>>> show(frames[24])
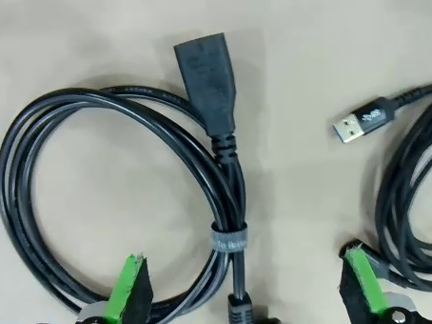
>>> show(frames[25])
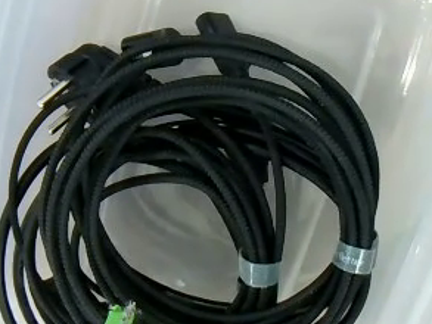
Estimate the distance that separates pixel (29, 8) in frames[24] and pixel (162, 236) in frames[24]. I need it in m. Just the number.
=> 0.153
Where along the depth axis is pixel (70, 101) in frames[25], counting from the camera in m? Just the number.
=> 0.241
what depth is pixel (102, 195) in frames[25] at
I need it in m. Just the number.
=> 0.260
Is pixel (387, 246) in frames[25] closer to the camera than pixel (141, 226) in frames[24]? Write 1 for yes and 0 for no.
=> 0
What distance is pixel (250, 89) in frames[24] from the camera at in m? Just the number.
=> 0.173
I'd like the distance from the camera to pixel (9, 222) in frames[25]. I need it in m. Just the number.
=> 0.247
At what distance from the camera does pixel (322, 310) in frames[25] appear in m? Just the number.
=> 0.235
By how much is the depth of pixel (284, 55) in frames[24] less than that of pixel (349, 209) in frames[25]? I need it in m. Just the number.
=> 0.047
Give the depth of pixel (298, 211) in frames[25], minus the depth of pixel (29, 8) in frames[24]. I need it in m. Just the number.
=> 0.119
